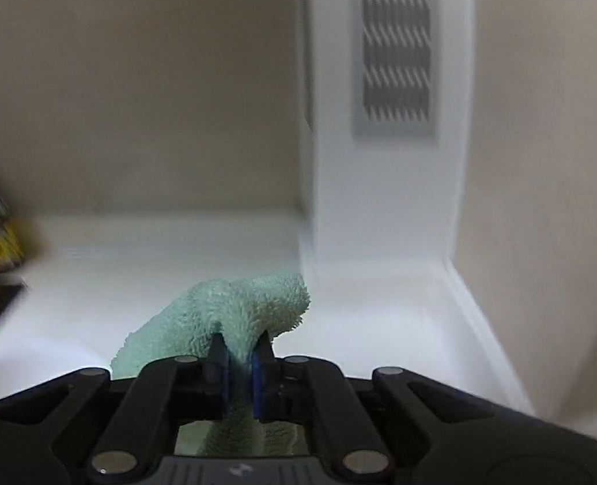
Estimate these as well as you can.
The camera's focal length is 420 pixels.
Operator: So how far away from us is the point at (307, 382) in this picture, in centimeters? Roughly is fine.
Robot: 9 centimeters, roughly.
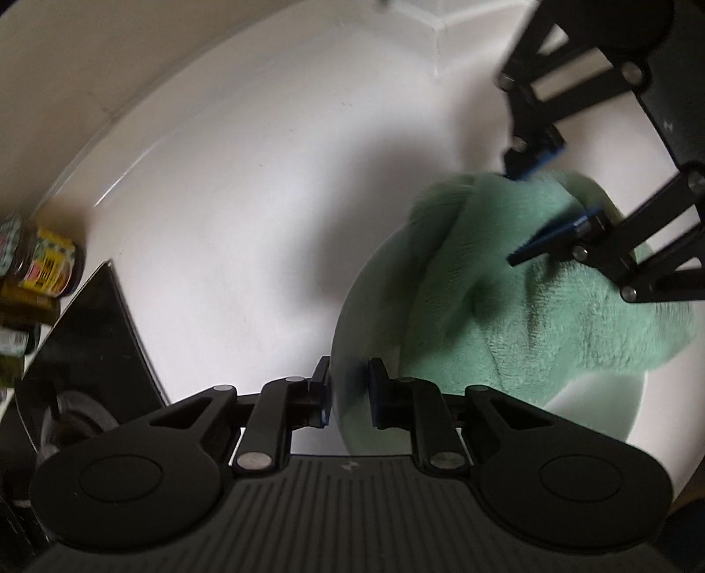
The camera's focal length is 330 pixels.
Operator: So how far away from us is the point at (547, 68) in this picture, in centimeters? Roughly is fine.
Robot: 8 centimeters, roughly.
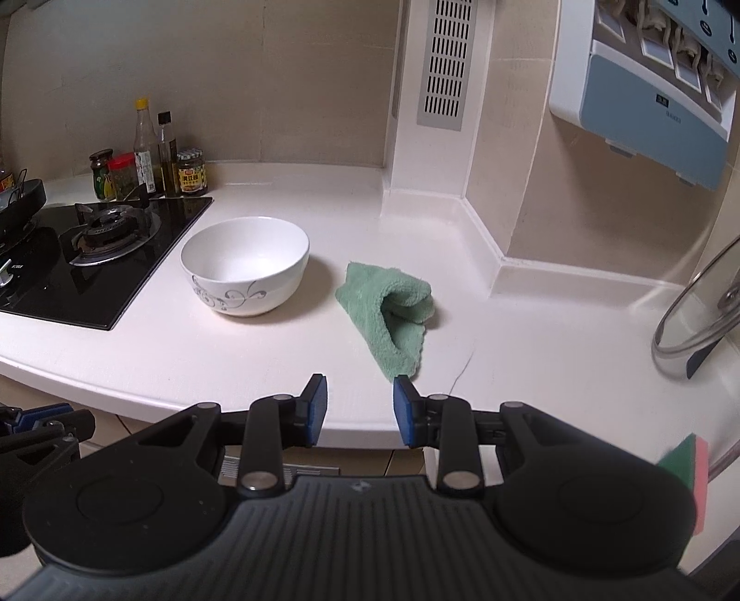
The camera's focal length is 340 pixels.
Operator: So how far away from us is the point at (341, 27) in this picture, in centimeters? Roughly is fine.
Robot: 54 centimeters, roughly.
